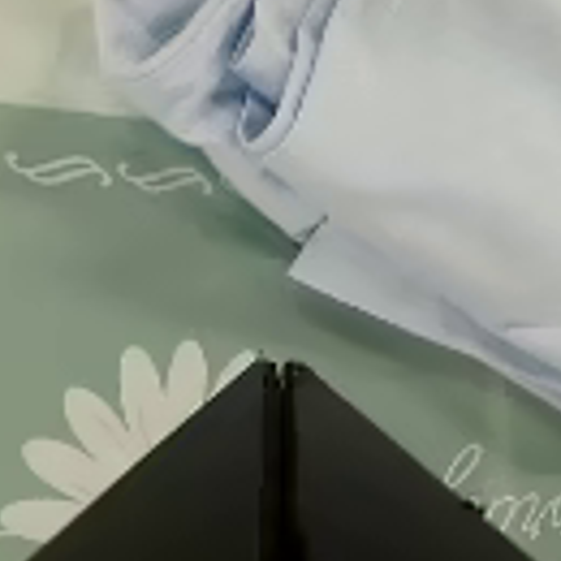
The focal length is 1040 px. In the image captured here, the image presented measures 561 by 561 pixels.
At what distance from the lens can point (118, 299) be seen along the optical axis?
0.333 metres

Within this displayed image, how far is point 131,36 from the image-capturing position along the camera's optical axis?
0.328 metres

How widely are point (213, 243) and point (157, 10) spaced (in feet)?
0.255

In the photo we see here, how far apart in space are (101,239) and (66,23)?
6.8cm

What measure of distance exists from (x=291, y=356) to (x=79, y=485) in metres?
0.083

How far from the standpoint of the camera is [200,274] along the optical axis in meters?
0.345

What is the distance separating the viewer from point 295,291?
36.0cm

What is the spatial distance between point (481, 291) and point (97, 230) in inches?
5.13

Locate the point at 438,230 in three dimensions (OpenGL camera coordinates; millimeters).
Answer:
(52, 16, -340)

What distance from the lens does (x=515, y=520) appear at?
41.0cm

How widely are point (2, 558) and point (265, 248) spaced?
129mm

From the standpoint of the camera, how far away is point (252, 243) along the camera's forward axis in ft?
1.153

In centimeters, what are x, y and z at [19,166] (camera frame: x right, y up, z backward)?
(-8.0, 3.5, -31.7)

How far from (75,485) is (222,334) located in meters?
0.067

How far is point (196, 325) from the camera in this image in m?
0.345

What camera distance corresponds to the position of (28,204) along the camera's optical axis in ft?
1.046

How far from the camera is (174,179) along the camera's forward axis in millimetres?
338

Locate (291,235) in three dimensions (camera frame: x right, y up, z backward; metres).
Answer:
(0.004, 0.015, -0.352)
